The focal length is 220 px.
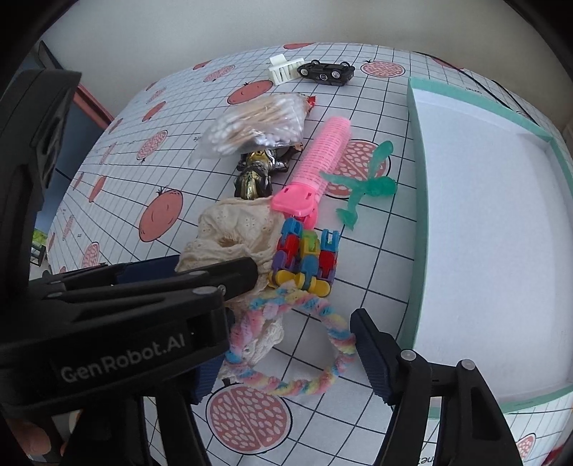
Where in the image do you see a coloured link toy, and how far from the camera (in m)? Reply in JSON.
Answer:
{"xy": [308, 258], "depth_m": 0.114}

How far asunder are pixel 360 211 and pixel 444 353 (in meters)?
0.118

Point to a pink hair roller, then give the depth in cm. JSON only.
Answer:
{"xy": [319, 158], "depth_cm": 14.8}

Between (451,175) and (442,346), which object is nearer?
(442,346)

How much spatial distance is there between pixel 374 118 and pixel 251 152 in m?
0.132

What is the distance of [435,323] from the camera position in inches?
4.49

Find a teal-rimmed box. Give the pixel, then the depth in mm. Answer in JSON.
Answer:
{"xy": [421, 216], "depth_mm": 124}

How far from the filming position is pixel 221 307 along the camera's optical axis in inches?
2.41

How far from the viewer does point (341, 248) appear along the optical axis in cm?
14.9

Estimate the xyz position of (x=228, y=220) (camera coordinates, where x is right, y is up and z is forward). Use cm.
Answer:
(-3.9, 2.0, 13.3)

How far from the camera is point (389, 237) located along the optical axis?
0.142 meters

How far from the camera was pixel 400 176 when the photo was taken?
0.155m

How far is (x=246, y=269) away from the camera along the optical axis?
0.106 metres

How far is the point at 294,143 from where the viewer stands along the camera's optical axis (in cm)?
15.9

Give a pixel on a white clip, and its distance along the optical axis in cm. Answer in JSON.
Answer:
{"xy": [283, 68], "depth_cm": 22.0}

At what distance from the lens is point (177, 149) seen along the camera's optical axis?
24.9 cm

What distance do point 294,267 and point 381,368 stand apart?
0.068m

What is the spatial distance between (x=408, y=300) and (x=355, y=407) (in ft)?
0.257

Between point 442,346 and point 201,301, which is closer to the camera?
point 201,301

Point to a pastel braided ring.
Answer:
[297,380]

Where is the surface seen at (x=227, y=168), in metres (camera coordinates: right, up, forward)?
(-0.063, 0.085, 0.204)

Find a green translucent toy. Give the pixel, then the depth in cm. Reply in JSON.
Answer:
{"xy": [365, 183], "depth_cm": 14.4}

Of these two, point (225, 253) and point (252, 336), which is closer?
point (252, 336)
